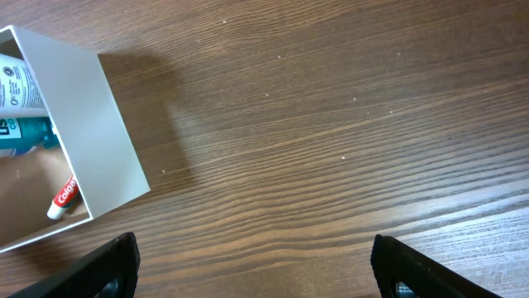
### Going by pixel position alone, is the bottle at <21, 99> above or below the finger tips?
above

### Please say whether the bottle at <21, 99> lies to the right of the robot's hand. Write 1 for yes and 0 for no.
0

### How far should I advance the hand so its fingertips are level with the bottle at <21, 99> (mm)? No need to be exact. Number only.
159

